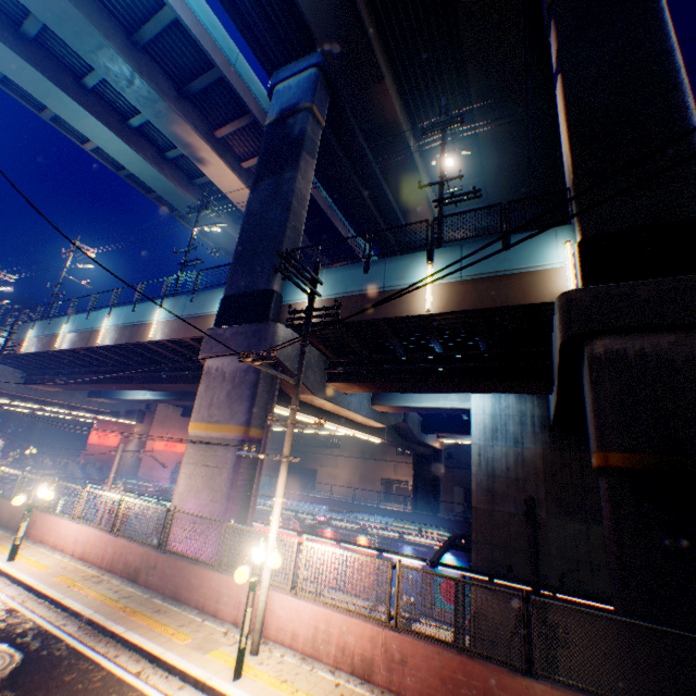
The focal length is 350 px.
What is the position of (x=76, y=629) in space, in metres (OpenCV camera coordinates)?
(-6.37, 6.60, 8.17)

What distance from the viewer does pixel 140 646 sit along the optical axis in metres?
7.48

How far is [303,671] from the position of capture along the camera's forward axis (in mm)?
7227

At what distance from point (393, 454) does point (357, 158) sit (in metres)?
41.6

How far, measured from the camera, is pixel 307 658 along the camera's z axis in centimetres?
766

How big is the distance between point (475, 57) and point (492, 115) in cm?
352

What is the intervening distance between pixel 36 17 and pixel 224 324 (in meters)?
19.7

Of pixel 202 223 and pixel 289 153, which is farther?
pixel 202 223

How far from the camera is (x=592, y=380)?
8.56 m

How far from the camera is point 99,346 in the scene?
69.7 ft

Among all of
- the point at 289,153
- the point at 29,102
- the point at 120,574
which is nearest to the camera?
the point at 120,574

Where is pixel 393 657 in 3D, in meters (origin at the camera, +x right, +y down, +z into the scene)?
(0.91, 6.24, 7.02)

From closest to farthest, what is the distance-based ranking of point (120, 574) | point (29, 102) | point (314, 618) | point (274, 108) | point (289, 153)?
point (314, 618) < point (120, 574) < point (289, 153) < point (274, 108) < point (29, 102)

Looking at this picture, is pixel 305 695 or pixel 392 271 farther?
pixel 392 271

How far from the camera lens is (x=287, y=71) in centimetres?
2034

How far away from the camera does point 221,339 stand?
15.0 meters

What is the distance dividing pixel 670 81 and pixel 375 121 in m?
15.0

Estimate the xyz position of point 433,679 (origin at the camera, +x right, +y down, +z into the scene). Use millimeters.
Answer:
(1622, 6293, 6613)

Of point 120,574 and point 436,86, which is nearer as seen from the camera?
point 120,574

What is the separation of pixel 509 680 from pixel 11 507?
19.8 metres

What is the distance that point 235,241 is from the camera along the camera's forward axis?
3316 cm

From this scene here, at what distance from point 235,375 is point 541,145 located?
22.3 m

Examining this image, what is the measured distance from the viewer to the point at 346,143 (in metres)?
22.5
